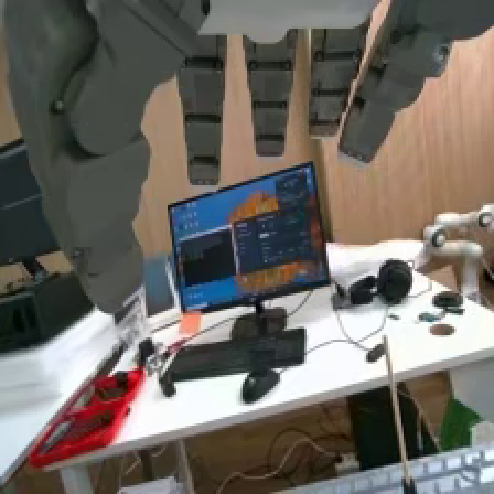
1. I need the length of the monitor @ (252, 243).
52.9 centimetres.
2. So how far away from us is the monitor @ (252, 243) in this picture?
106.4 centimetres.
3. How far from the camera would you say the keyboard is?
87.7 centimetres.
